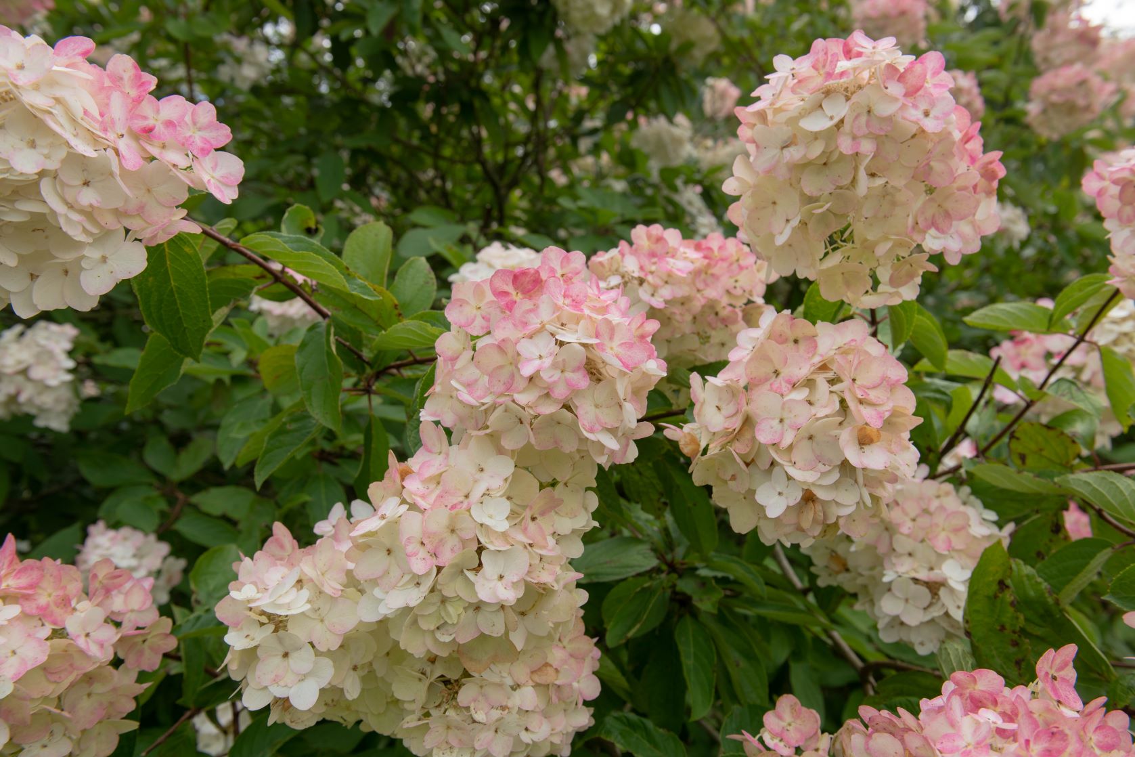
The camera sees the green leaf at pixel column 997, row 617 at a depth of 0.462 m.
